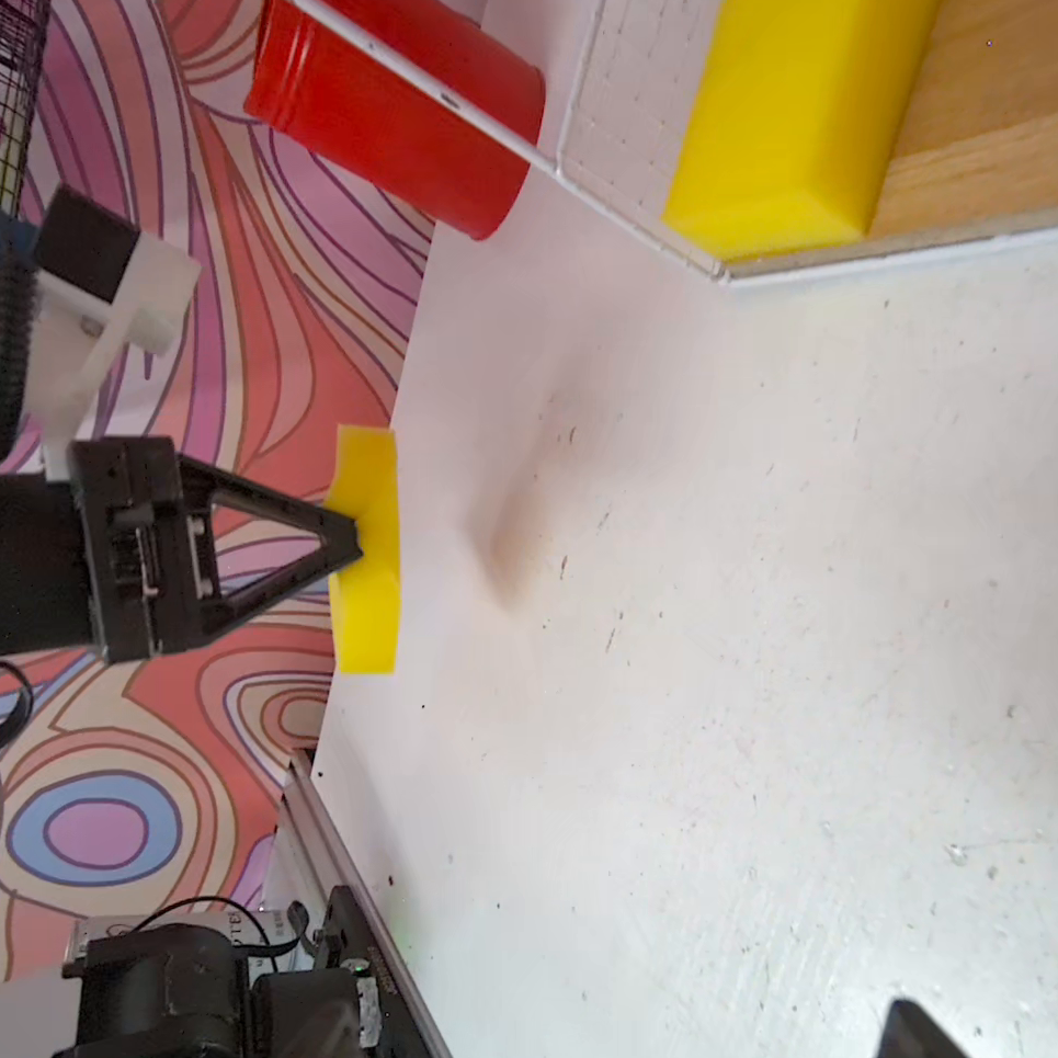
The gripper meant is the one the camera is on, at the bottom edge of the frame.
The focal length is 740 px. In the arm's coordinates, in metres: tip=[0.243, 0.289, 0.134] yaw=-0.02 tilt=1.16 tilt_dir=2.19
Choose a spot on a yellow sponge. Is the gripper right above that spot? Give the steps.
Yellow sponge: pixel (819, 38)
Where the gripper would land: (1038, 990)
Offset right in the picture ≈ 0.011 m, ignoring height (the point only appears left of the landing spot because of the viewpoint)
Offset up in the picture ≈ 0.232 m
Picture right, in the arm's axes = (cos(yaw), sin(yaw)) = (cos(-0.02), sin(-0.02)) = (1.000, -0.020)
Picture up, in the arm's axes = (-sin(yaw), cos(yaw)) = (0.020, 1.000)
Move = offset right × picture right + offset up × picture up = 0.011 × (1.000, -0.020) + 0.232 × (0.020, 1.000) = (0.016, 0.232) m
New position = tip + move = (0.243, 0.289) + (0.016, 0.232) = (0.259, 0.521) m
Length of the move = √(0.016² + 0.232²) = 0.233 m
Lined up (within 0.02 m)? 0.233 ≥ 0.02, so no
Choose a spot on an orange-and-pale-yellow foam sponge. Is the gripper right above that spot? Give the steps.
Orange-and-pale-yellow foam sponge: pixel (366, 454)
Where the gripper would land: (1038, 990)
Offset right in the picture ≈ -0.201 m
Offset up in the picture ≈ 0.195 m
Picture right, in the arm's axes = (cos(yaw), sin(yaw)) = (cos(-0.02), sin(-0.02)) = (1.000, -0.020)
Picture up, in the arm's axes = (-sin(yaw), cos(yaw)) = (0.020, 1.000)
Move = offset right × picture right + offset up × picture up = -0.201 × (1.000, -0.020) + 0.195 × (0.020, 1.000) = (-0.197, 0.199) m
New position = tip + move = (0.243, 0.289) + (-0.197, 0.199) = (0.046, 0.488) m
Length of the move = √((-0.197)² + 0.199²) = 0.280 m
Lined up (within 0.02 m)? 0.280 ≥ 0.02, so no
